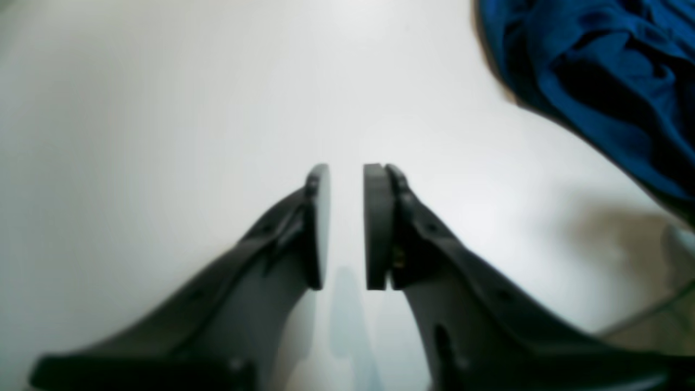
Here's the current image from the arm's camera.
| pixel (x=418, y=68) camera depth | 0.229 metres |
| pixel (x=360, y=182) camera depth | 0.198 metres |
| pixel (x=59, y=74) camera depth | 0.225 metres |
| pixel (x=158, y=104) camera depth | 0.216 metres |
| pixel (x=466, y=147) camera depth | 0.206 metres |
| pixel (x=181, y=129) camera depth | 0.210 metres |
